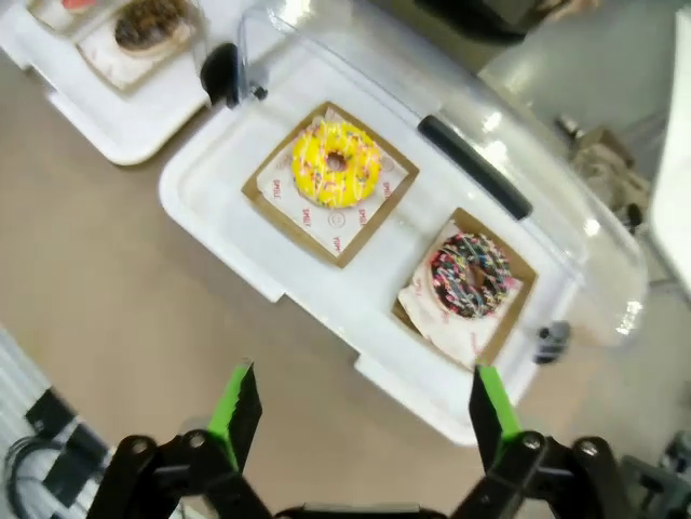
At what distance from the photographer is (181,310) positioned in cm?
38.0

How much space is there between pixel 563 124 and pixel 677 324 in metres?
1.351

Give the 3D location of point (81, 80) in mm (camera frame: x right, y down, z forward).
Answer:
(-334, -238, 375)

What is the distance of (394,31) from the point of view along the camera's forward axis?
0.259 m

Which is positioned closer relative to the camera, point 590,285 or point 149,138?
point 590,285

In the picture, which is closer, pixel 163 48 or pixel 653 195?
pixel 163 48

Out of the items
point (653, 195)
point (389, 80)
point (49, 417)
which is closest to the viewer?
point (389, 80)

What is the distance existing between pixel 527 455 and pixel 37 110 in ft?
1.932

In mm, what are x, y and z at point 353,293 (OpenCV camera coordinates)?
(8, 25, 408)

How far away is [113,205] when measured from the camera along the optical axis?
1.240 ft

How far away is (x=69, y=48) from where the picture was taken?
1.230ft

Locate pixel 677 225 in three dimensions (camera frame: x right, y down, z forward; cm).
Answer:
(64.9, -8.5, 57.0)

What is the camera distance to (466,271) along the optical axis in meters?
0.403

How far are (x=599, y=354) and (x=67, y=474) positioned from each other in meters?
0.808

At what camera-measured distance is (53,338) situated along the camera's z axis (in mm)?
347

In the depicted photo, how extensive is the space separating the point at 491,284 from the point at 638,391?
1.842 meters

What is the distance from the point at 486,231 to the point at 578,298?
192mm

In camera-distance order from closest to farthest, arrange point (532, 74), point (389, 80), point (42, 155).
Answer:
point (389, 80)
point (42, 155)
point (532, 74)

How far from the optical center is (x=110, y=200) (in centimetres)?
37.8

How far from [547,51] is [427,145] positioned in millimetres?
1904

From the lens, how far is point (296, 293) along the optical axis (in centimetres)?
39.4

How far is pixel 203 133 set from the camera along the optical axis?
379 millimetres

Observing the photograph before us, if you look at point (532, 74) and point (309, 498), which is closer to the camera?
point (309, 498)
